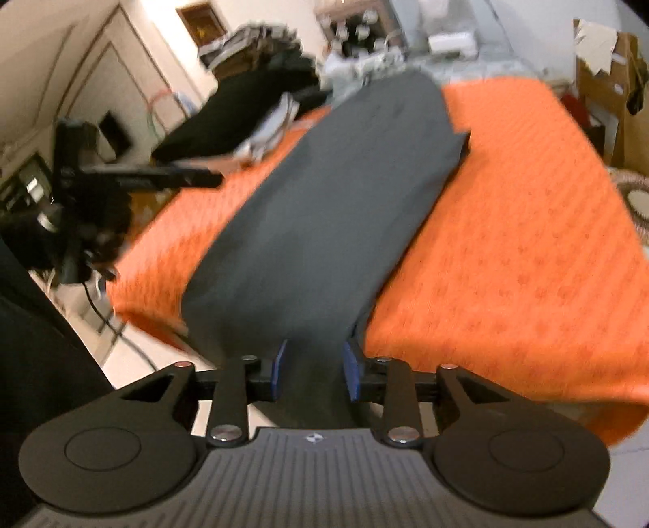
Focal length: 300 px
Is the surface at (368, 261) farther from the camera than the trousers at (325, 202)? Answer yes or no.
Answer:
No.
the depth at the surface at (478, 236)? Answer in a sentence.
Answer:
The camera is 21.2 centimeters from the surface at (478, 236).
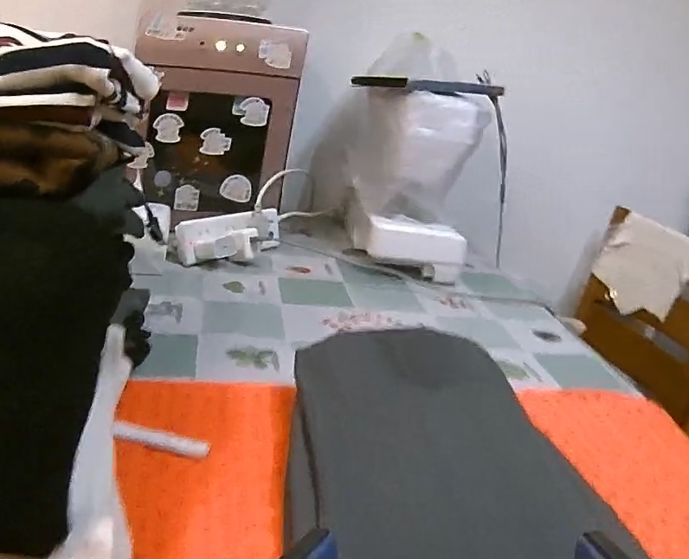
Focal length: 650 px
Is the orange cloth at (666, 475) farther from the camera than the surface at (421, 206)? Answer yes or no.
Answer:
No.
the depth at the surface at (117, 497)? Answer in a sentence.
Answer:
The camera is 38.4 centimeters from the surface at (117, 497).
